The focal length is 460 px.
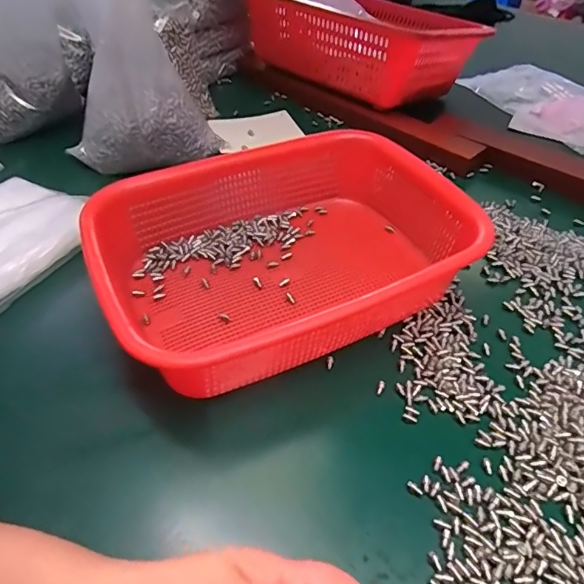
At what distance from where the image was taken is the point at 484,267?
41.5 centimetres

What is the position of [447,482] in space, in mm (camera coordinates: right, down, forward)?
(95, 117, 280)

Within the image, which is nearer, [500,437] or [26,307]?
[500,437]

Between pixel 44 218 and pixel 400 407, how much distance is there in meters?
0.355

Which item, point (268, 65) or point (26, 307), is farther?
point (268, 65)

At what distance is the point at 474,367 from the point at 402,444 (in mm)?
85

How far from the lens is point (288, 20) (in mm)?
596

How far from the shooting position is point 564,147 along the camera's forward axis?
1.858 ft

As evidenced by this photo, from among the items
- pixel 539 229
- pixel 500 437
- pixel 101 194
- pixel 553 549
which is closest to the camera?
pixel 553 549

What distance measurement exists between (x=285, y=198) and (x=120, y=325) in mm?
237

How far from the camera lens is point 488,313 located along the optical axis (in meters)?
0.377

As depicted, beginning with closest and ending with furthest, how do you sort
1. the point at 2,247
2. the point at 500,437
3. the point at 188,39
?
the point at 500,437
the point at 2,247
the point at 188,39

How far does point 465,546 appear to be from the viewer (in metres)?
0.255

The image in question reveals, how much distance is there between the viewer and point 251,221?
0.439m

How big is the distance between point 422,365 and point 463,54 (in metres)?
0.458

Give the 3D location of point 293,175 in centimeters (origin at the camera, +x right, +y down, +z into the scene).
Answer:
(0.1, -11.0, 43.4)

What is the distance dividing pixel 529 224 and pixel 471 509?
29.3 cm

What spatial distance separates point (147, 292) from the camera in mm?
381

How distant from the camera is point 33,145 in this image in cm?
56.5

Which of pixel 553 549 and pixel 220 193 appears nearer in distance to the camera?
pixel 553 549

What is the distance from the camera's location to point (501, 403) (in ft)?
1.045

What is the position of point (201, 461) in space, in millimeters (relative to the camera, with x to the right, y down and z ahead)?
(-91, 171, 463)

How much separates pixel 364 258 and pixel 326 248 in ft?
0.120
